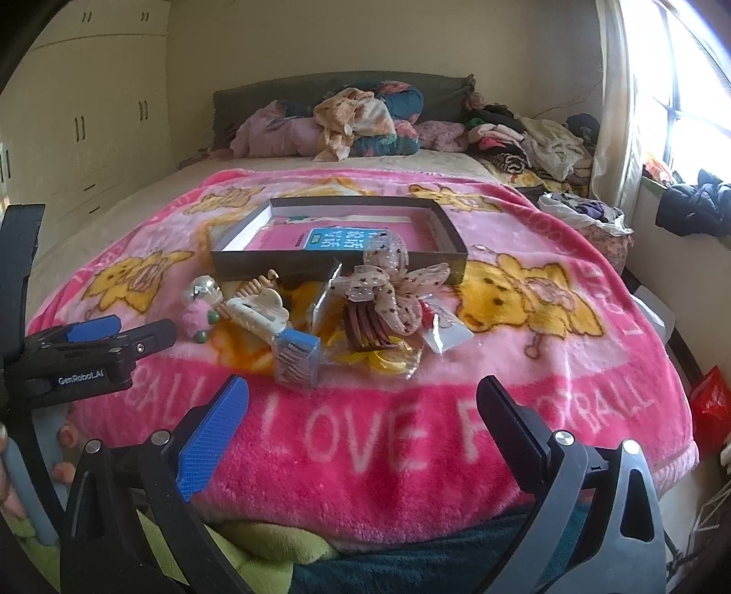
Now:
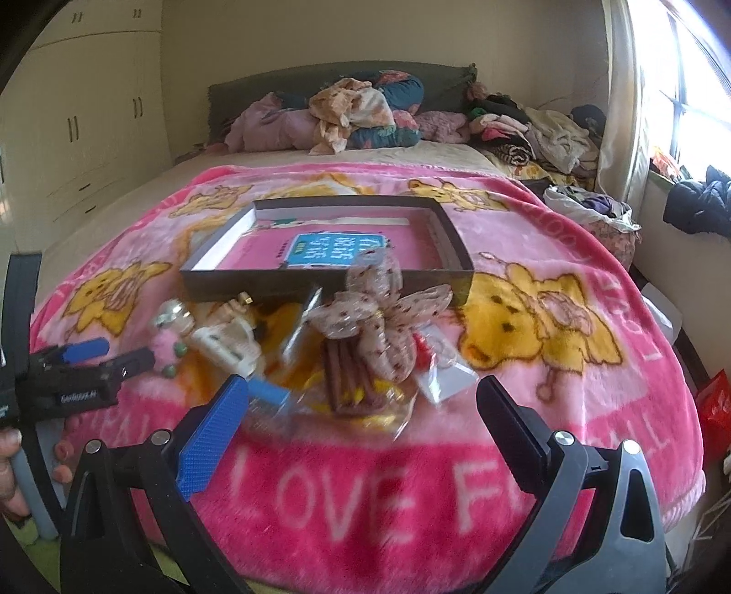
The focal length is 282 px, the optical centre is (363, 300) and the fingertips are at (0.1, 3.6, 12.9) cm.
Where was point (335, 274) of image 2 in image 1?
[352, 253]
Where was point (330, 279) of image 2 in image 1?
[349, 256]
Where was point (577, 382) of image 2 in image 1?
[559, 344]
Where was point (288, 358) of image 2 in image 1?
[315, 317]
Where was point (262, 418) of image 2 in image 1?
[294, 364]
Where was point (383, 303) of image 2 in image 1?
[393, 276]
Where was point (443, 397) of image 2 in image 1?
[445, 349]
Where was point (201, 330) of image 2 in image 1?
[234, 299]
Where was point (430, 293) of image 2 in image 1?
[431, 269]
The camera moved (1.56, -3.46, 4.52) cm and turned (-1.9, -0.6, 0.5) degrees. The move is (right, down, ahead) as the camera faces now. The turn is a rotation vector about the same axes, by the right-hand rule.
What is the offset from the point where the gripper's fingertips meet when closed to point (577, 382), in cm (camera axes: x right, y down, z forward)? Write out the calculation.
In image 1: (559, 344)
Lens distortion: too large to triangulate
Estimated depth ≈ 17.7 cm
Right of the camera ≈ 17.9 cm
Down from the camera ≈ 6.9 cm
From the fingertips = (right, down, depth) − fingertips = (17.9, 6.9, 17.7) − (0.1, 3.6, 12.9) = (17.8, 3.3, 4.8) cm
Between the fingers? no
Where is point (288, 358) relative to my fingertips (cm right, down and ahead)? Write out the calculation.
In image 1: (315, 317)
Lens distortion: small
Without the rotation = (315, 317) rotated by (1.9, 0.6, -0.5) degrees = (318, 308)
Shift in y = 308 − 358 = -50 px
Pixels from centre = 308 − 300 = 8 px
Depth = (focal length × move down − pixels from centre × move ahead) ÷ shift = (282 × (-3.46) − 8 × 4.52) ÷ (-50) = (-975.72 − 36.16) ÷ (-50) = -1011.88 ÷ (-50) = 20.2 cm
Right of the camera ≈ -5.6 cm
Down from the camera ≈ 4.4 cm
From the fingertips = (right, down, depth) − fingertips = (-5.6, 4.4, 20.2) − (0.1, 3.6, 12.9) = (-5.7, 0.8, 7.3) cm
Between the fingers? no
